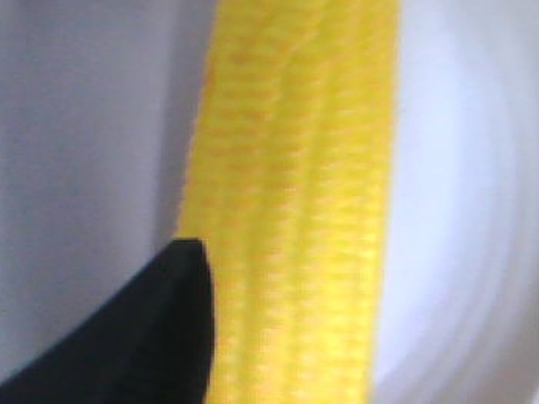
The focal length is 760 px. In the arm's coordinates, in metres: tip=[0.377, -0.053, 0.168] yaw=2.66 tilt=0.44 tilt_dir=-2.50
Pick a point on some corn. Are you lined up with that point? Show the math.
Corn: at (290, 153)
Spot straight below the gripper: (335, 232)
Gap right in the image ≈ -0.010 m
Gap up in the image ≈ 0.017 m
Image right, in the arm's axes = (cos(yaw), sin(yaw)) = (cos(2.66), sin(2.66)) = (-0.886, 0.463)
Image up, in the arm's axes = (-sin(yaw), cos(yaw)) = (-0.463, -0.886)
Move = gap right * image right + gap up * image up = -0.010 * (-0.886, 0.463) + 0.017 * (-0.463, -0.886) = (0.001, -0.020) m
Target = tip + move = (0.377, -0.053) + (0.001, -0.020) = (0.378, -0.073) m
Length of the move = sqrt(0.001^2 + (-0.020)^2) = 0.02002 m
Lined up (within 0.02 m)? 0.02002 >= 0.02, so no
